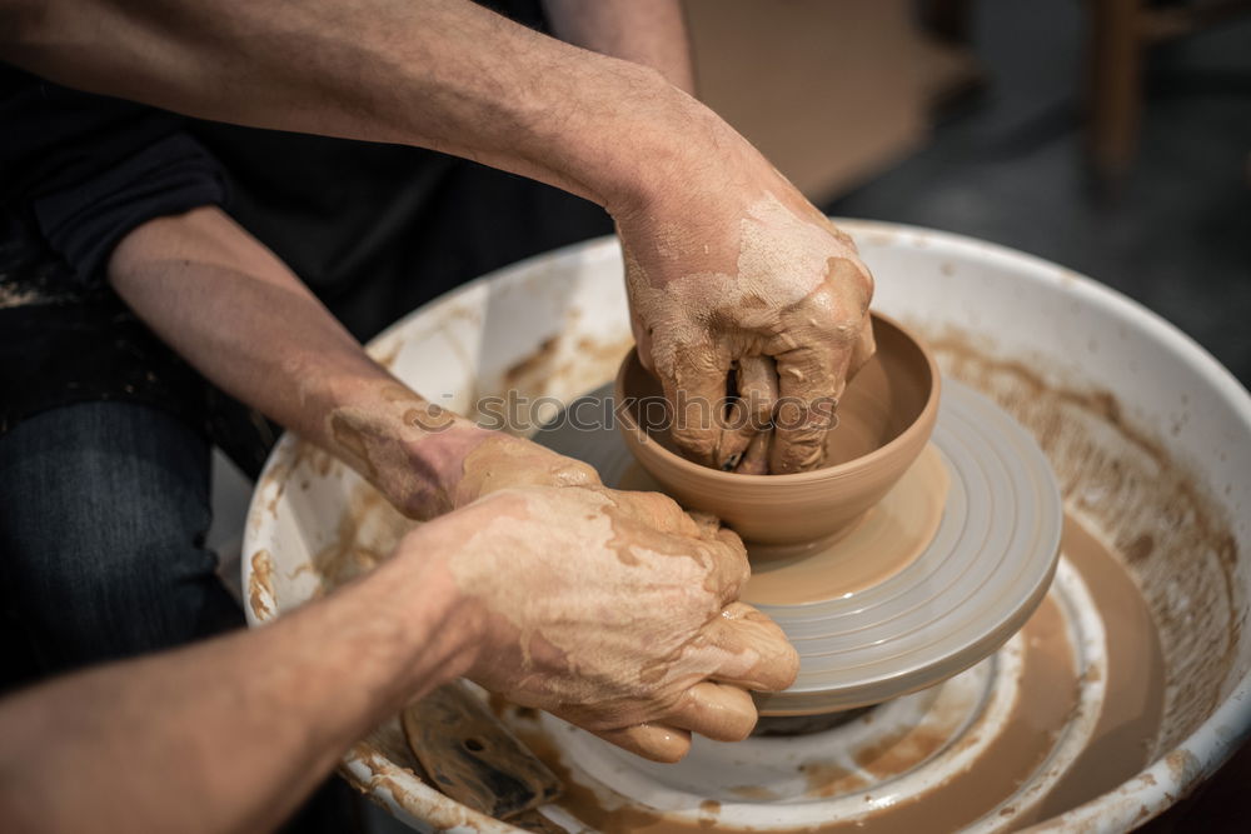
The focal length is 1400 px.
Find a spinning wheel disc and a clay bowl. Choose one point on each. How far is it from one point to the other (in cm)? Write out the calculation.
Spinning wheel disc: pixel (926, 590), depth ≈ 75.6 cm
Clay bowl: pixel (808, 495), depth ≈ 71.4 cm
Gap across the image ≈ 8.7 cm
Depth gap = 75.6 - 71.4 = 4.2 cm
Total distance = √(gap across the image² + depth gap²) = √(8.7² + 4.2²) = 9.7 cm
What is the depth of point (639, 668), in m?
0.64
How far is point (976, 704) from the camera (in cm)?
80.6
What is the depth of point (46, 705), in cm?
50.4
